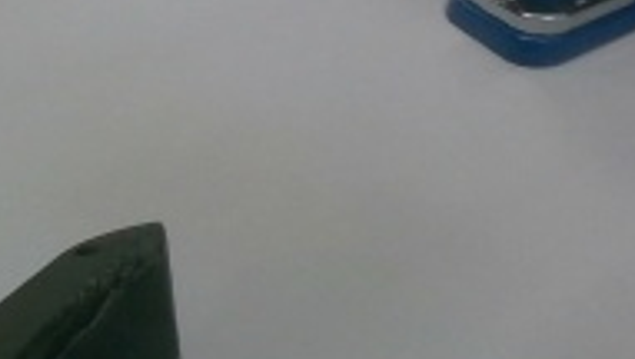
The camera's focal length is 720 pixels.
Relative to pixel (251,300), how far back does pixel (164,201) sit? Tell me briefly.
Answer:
Approximately 3.0 centimeters.
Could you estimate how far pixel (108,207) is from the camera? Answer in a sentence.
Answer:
The camera is 21.1 centimeters from pixel (108,207).
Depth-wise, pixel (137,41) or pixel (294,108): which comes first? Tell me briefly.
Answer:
Looks like pixel (294,108).
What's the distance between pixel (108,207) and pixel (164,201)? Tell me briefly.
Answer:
Roughly 1.6 centimeters.
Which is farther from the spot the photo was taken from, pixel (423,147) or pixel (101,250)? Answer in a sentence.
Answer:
The farther one is pixel (423,147).
